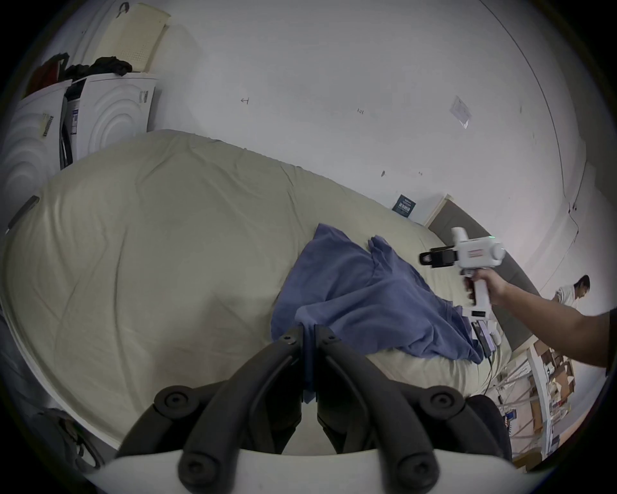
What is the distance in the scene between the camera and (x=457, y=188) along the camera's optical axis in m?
1.148

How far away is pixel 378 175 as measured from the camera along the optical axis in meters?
1.103

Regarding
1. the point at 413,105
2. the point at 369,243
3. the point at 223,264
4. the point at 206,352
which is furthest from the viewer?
the point at 413,105

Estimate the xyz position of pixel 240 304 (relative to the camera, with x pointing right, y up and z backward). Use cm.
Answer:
(-9.7, -8.1, -24.1)

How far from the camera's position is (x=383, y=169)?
1078mm

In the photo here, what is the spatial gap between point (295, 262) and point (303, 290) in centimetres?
7.1

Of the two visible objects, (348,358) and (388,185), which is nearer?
(348,358)

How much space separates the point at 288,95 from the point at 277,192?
705 mm

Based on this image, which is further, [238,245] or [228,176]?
[228,176]

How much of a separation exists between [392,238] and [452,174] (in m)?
1.045

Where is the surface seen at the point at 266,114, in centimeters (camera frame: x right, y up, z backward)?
(-23.8, 75.7, -83.8)

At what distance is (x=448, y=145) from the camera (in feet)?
3.074

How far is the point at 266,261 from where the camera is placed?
1.063ft

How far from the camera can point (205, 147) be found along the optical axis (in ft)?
2.126

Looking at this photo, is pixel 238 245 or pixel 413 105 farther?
pixel 413 105

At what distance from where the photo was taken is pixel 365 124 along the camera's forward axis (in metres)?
0.897

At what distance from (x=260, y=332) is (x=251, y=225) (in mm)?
233

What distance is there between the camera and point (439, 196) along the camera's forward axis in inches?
47.12

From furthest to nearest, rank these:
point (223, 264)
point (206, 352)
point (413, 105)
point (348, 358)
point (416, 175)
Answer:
1. point (416, 175)
2. point (413, 105)
3. point (223, 264)
4. point (206, 352)
5. point (348, 358)

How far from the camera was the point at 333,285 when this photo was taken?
33.3 cm

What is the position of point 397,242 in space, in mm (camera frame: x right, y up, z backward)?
(360, 23, -684)

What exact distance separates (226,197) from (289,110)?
0.775 metres

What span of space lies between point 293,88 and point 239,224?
0.917 meters
